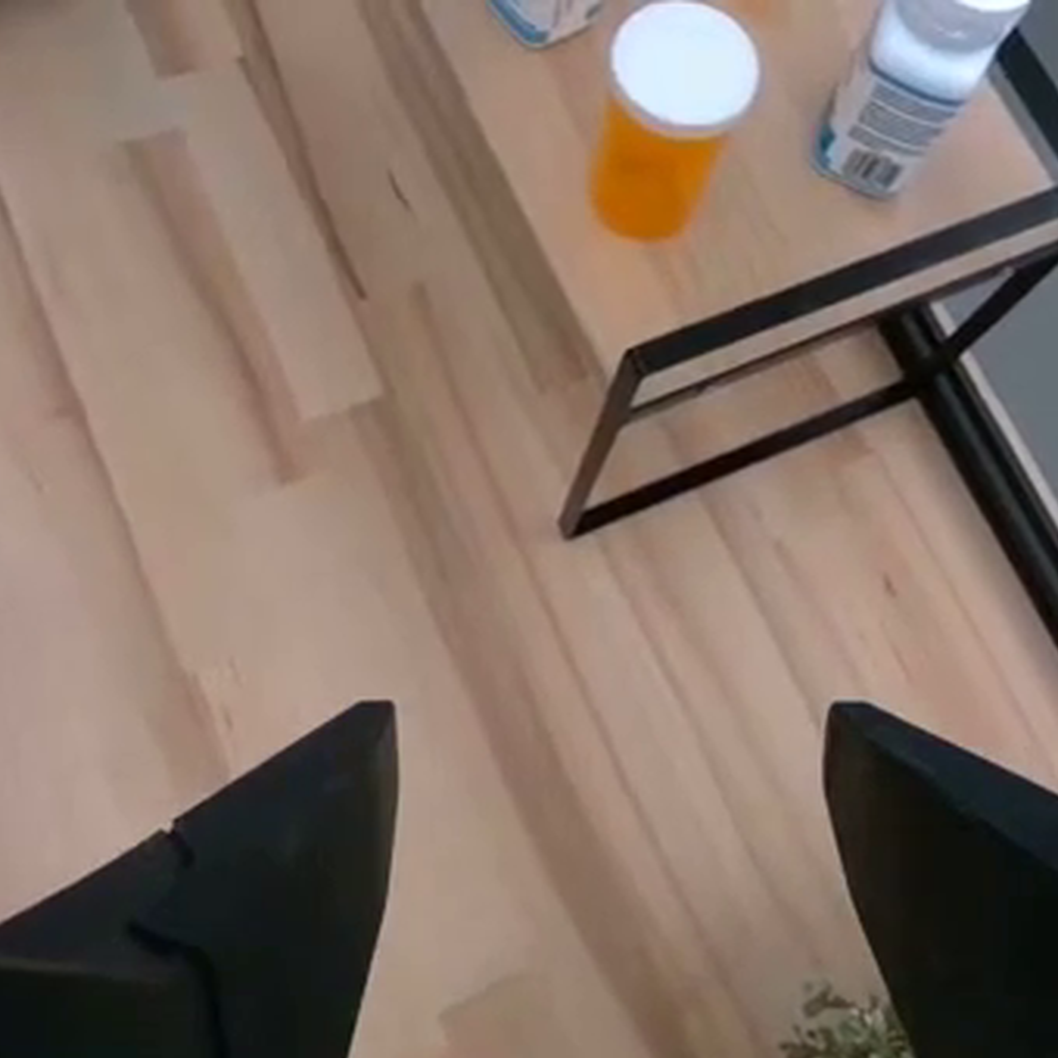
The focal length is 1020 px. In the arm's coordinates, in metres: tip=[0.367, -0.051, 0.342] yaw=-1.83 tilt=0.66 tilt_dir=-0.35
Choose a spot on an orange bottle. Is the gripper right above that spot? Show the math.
Orange bottle: pixel (683, 51)
Going straight down, the gripper lands at: (492, 838)
Offset right in the picture ~ 0.045 m
Offset up in the picture ~ 0.222 m
Picture right, in the arm's axes = (cos(yaw), sin(yaw)) = (cos(-1.83), sin(-1.83)) = (-0.256, -0.967)
Picture up, in the arm's axes = (-sin(yaw), cos(yaw)) = (0.967, -0.256)
Move = offset right * picture right + offset up * picture up = 0.045 * (-0.256, -0.967) + 0.222 * (0.967, -0.256) = (0.203, -0.100) m
New position = tip + move = (0.367, -0.051) + (0.203, -0.100) = (0.570, -0.151) m
Length of the move = sqrt(0.203**2 + (-0.100)**2) = 0.226 m
Lined up (within 0.02 m)? 0.226 >= 0.02, so no
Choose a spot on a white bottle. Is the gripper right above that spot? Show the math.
White bottle: pixel (925, 51)
Going straight down, the gripper lands at: (492, 838)
Offset right in the picture ~ 0.122 m
Offset up in the picture ~ 0.230 m
Picture right, in the arm's axes = (cos(yaw), sin(yaw)) = (cos(-1.83), sin(-1.83)) = (-0.256, -0.967)
Picture up, in the arm's axes = (-sin(yaw), cos(yaw)) = (0.967, -0.256)
Move = offset right * picture right + offset up * picture up = 0.122 * (-0.256, -0.967) + 0.230 * (0.967, -0.256) = (0.191, -0.177) m
New position = tip + move = (0.367, -0.051) + (0.191, -0.177) = (0.558, -0.228) m
Length of the move = sqrt(0.191**2 + (-0.177)**2) = 0.260 m
Lined up (within 0.02 m)? 0.260 >= 0.02, so no
